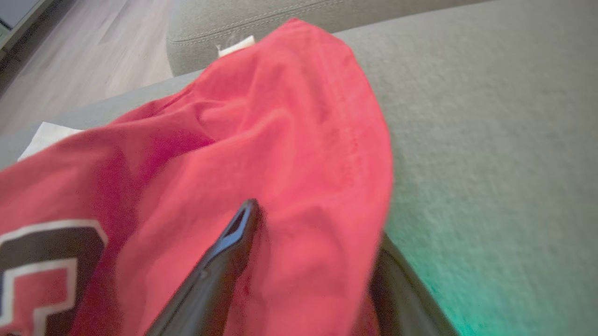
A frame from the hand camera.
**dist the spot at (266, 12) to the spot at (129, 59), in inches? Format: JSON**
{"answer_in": 45.1}

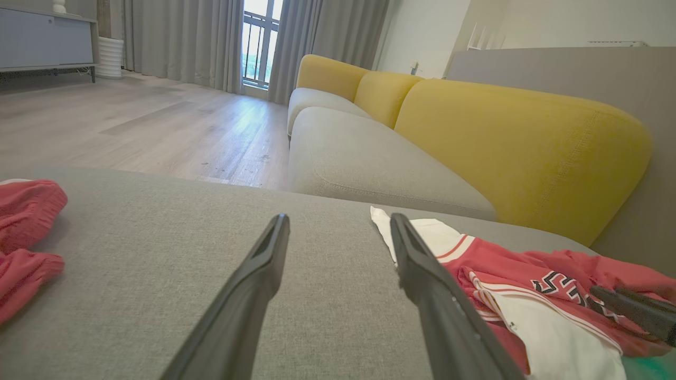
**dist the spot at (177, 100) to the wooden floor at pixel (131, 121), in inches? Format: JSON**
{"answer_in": 34.0}

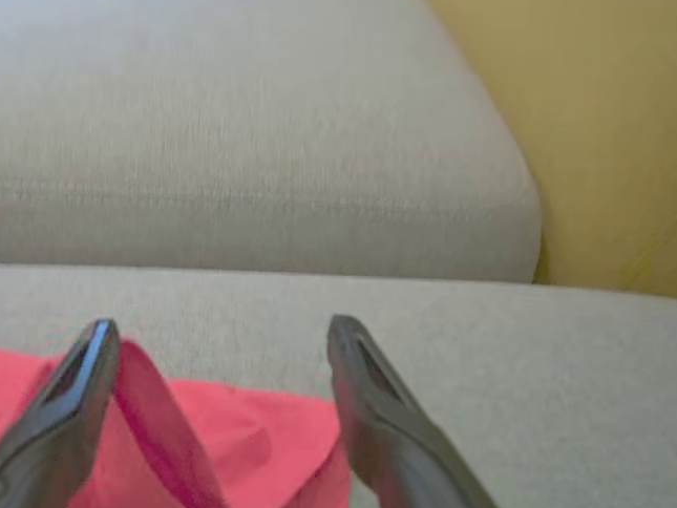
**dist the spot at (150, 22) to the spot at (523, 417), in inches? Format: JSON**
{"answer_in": 18.5}

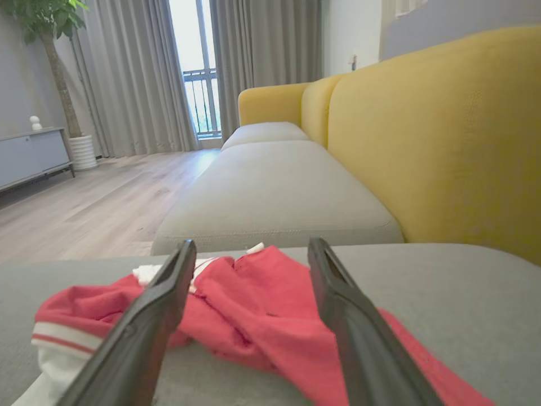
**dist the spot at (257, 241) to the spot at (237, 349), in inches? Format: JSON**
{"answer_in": 14.7}

